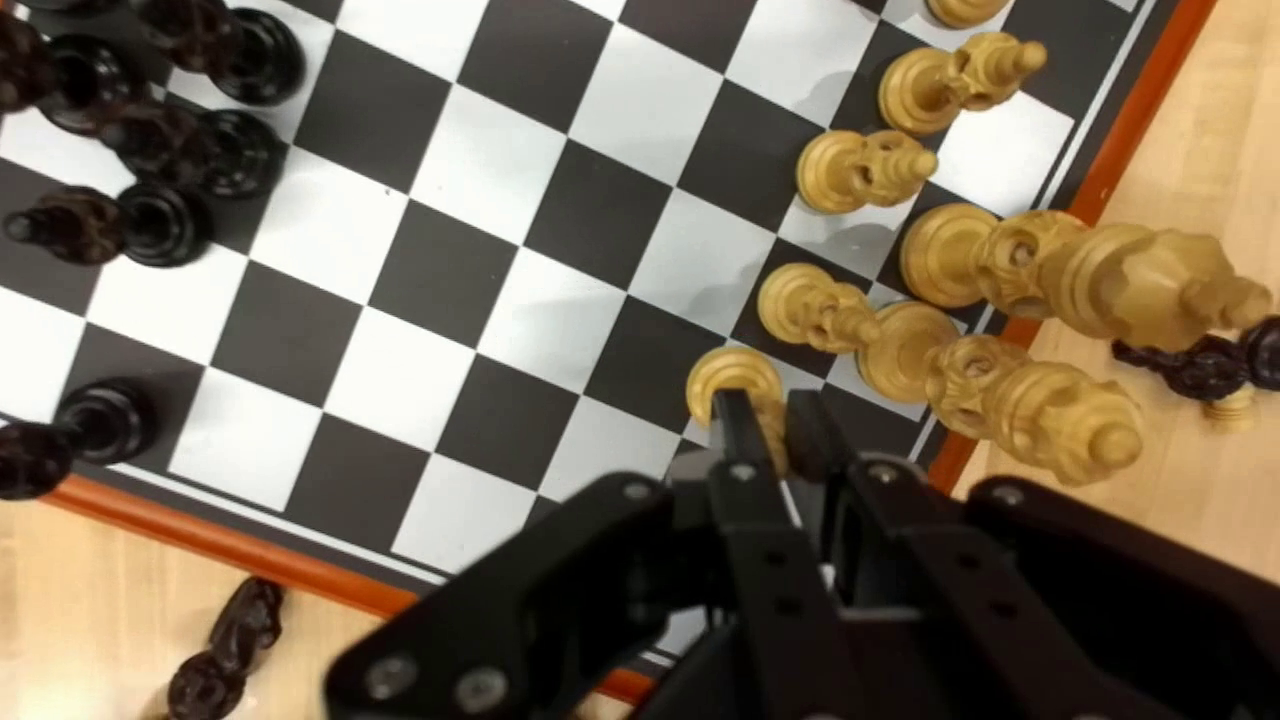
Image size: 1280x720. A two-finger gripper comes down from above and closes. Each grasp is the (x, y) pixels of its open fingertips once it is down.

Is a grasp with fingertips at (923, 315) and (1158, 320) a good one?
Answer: No

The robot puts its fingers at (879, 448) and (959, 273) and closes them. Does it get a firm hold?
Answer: No

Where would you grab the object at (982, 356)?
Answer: [[985, 489], [1069, 322]]

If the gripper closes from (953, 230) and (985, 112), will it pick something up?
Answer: No

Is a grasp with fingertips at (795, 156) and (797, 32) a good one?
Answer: No

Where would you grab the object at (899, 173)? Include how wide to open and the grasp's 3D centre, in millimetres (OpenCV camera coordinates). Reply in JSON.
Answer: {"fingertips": [[859, 230], [885, 110]], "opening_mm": 35, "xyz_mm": [68, -56, 216]}

